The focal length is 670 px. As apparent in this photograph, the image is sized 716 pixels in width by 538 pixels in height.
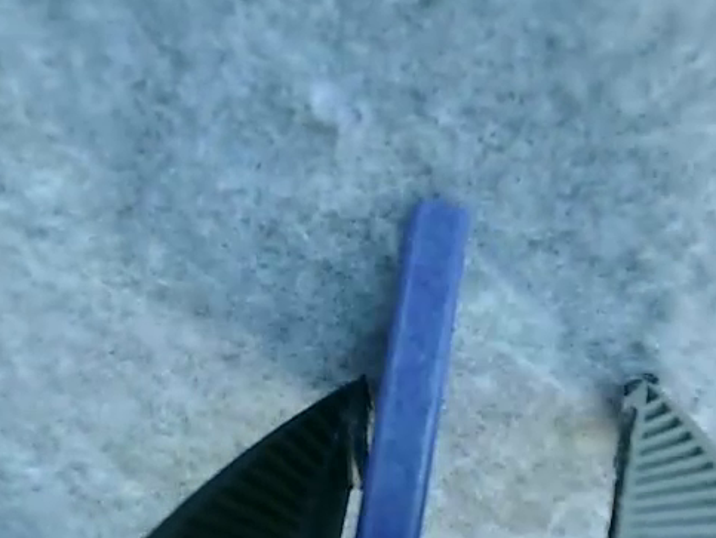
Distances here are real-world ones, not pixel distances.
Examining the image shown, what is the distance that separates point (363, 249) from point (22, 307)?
60 millimetres

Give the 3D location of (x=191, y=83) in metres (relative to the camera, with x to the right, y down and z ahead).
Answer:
(-0.023, -0.026, 0.098)

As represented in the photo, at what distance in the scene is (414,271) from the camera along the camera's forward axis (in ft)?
0.327

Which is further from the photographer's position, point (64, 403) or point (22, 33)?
point (64, 403)

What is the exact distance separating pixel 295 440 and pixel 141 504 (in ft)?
0.165

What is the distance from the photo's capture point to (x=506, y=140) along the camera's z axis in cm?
9.6

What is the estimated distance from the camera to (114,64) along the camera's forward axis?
0.323 ft

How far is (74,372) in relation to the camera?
0.407 feet

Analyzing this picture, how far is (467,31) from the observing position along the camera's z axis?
91mm

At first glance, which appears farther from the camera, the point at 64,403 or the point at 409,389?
the point at 64,403

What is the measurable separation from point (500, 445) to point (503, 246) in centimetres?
4.0

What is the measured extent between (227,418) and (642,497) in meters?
0.073

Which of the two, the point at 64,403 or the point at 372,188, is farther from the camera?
the point at 64,403

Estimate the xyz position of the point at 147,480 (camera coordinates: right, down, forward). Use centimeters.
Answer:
(-4.2, 4.2, 13.4)

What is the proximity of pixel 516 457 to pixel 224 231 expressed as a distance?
0.066 meters

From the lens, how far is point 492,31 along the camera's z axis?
90 mm

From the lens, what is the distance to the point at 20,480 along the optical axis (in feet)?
0.452

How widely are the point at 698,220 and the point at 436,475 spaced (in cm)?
6.5

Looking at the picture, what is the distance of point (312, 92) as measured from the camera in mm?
97

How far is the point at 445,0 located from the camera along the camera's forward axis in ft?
0.293

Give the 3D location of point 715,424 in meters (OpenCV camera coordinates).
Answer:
(0.063, 0.027, 0.113)
